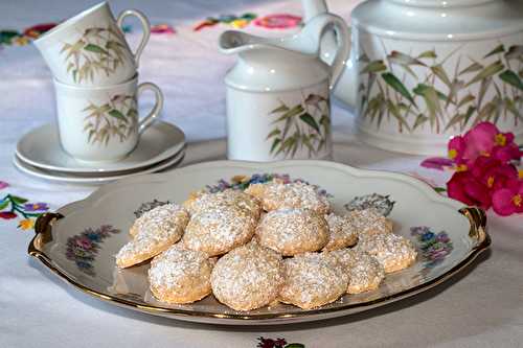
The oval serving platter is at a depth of 100.2 centimeters.
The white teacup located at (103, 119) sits 107.3 centimeters from the camera.
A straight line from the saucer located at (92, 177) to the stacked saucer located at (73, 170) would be 1.4 centimeters long.
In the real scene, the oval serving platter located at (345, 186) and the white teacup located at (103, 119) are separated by 19.1 centimeters, point to point.
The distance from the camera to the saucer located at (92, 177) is 106.9 centimeters.
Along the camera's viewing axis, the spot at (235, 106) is 106.8 centimeters out.
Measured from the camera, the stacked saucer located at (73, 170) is 106.5 centimeters away.
